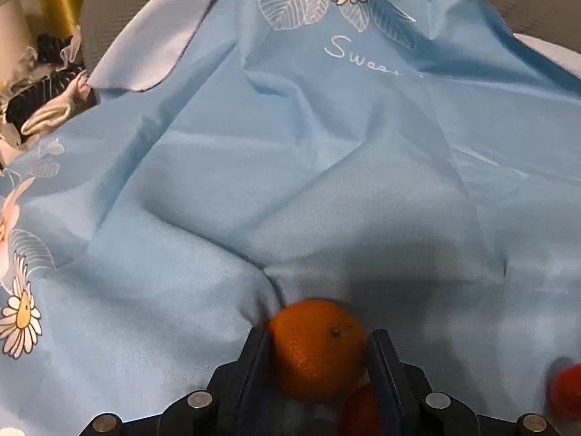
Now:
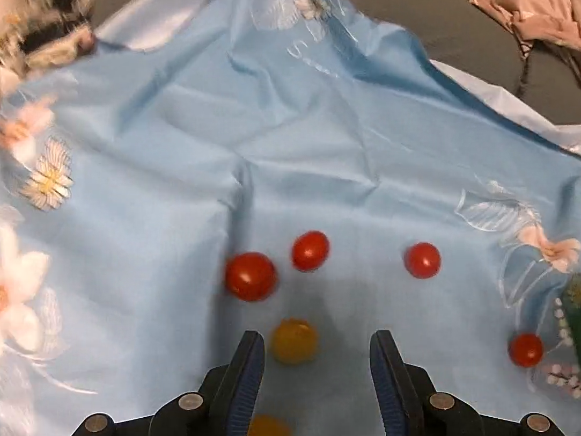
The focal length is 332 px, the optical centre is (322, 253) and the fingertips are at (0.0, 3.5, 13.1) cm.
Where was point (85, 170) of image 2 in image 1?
[47, 303]
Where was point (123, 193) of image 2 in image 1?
[98, 334]
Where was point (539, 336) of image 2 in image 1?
out of view
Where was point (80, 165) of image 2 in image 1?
[42, 295]
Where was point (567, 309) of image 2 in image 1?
out of view
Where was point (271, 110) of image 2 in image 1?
[312, 146]
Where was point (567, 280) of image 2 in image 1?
out of view
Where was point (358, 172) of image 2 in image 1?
[473, 254]
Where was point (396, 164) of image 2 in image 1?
[517, 211]
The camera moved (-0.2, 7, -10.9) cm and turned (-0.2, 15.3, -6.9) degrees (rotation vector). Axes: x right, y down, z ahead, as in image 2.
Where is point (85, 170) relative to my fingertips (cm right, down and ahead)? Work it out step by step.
Same point in image 1: (47, 303)
Lens distortion: too large to triangulate
Depth ≈ 19.9 cm
Right of the camera ≈ -18.0 cm
Down from the camera ≈ -6.3 cm
From the fingertips = (right, down, depth) − fingertips = (-18.0, -6.3, 19.9) − (0.0, 3.5, 13.1) = (-18.0, -9.8, 6.8) cm
Between the fingers? no
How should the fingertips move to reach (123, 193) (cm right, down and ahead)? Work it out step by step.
Same point in image 1: (98, 334)
Lens distortion: too large to triangulate
Depth ≈ 19.6 cm
Right of the camera ≈ -13.7 cm
Down from the camera ≈ -4.2 cm
From the fingertips = (right, down, depth) − fingertips = (-13.7, -4.2, 19.6) − (0.0, 3.5, 13.1) = (-13.7, -7.7, 6.5) cm
Between the fingers? no
